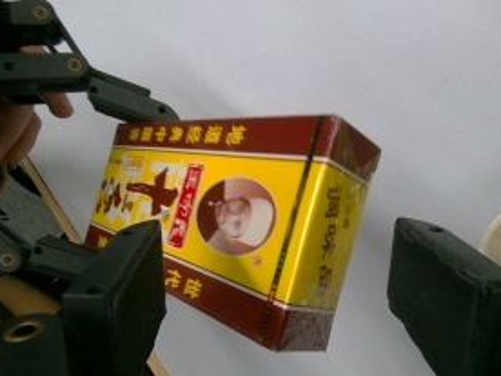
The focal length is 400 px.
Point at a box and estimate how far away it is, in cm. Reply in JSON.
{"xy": [251, 186], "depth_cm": 11.0}
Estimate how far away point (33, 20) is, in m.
0.146
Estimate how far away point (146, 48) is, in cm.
32.9
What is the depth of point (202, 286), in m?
0.118
